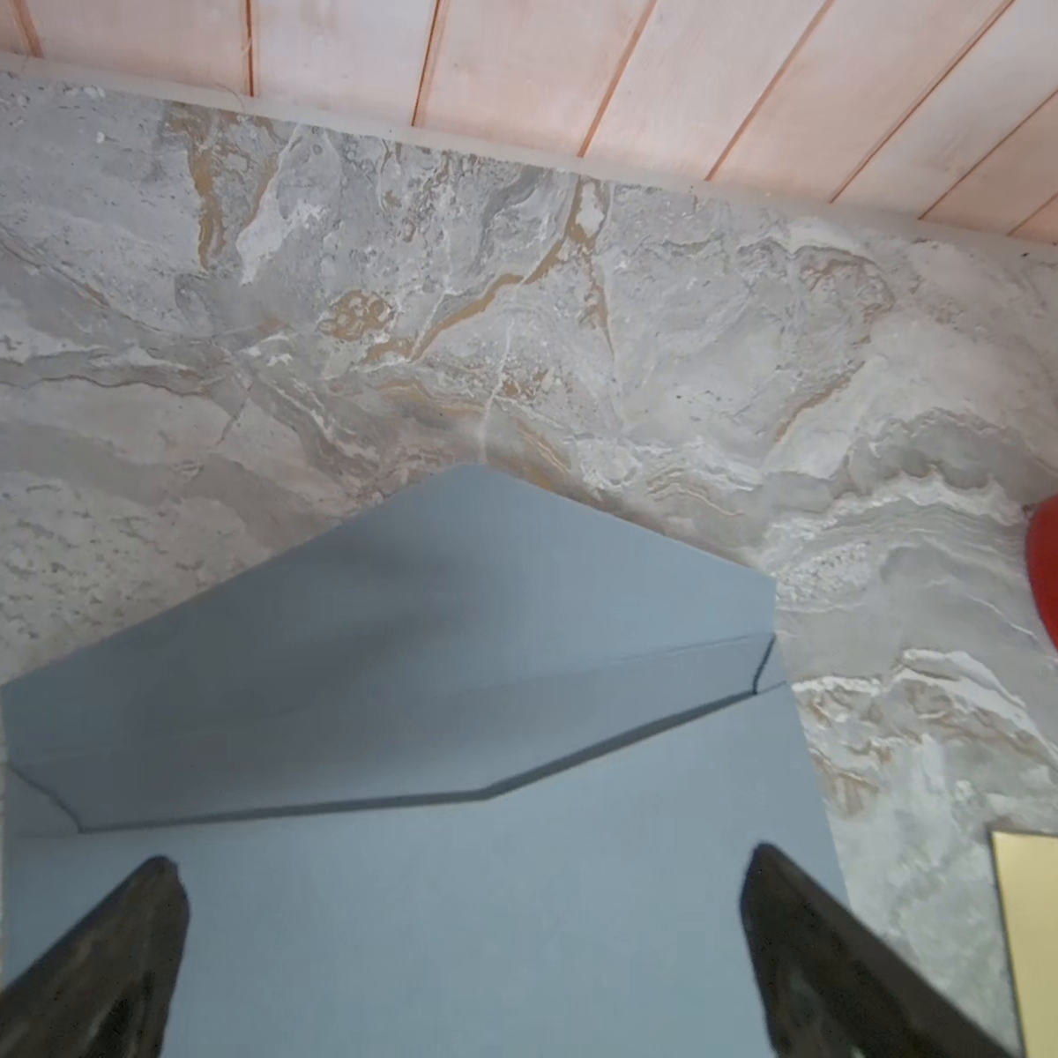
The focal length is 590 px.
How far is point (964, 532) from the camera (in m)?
0.238
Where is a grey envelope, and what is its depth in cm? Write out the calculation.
Location: (453, 747)
Edges: (8, 766), (809, 759)
Size in pixels = √((809 - 8)² + (766 - 759)²) = 801 px
True size ≈ 21.9 cm
Depth = focal length · true size / size in pixels = 590 · 21.9 / 801 = 16.1 cm
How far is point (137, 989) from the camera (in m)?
0.081
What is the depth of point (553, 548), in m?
0.185
